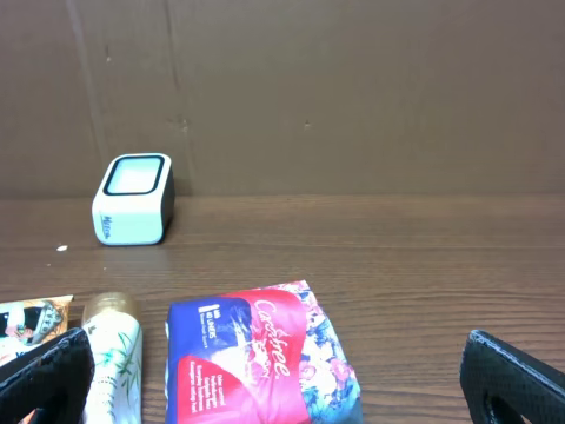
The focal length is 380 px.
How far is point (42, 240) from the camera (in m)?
0.524
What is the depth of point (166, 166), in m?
0.534
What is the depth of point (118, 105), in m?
0.593
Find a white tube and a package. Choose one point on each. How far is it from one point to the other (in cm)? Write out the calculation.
White tube: at (111, 328), depth ≈ 29.0 cm
Package: at (260, 370), depth ≈ 24.2 cm
Difference across the image ≈ 11.7 cm
Depth difference = 29.0 - 24.2 = 4.8 cm
Distance = √(difference across the image² + depth difference²) = √(11.7² + 4.8²) = 12.6 cm
